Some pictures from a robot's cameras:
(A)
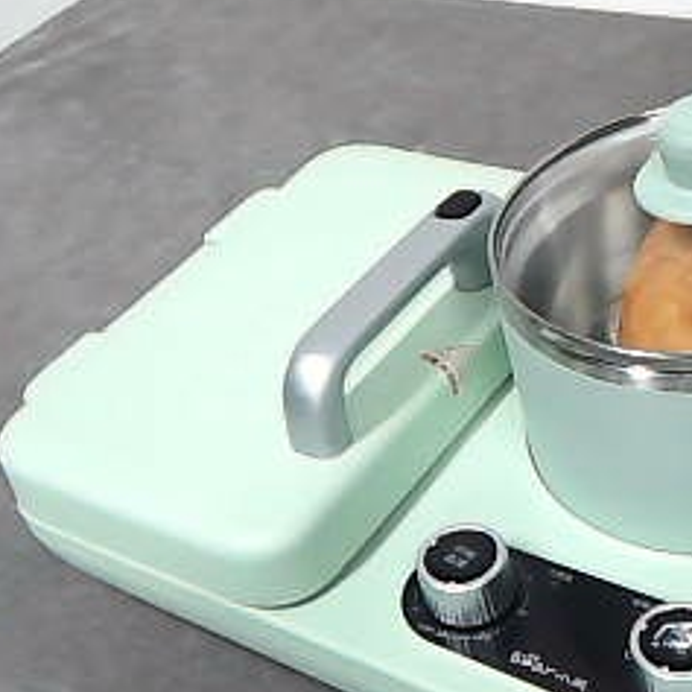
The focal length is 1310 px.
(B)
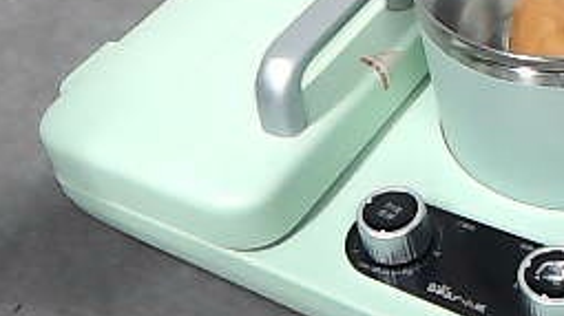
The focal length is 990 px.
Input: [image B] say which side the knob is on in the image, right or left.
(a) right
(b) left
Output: a
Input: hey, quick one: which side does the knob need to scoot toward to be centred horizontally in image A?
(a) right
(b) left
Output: b
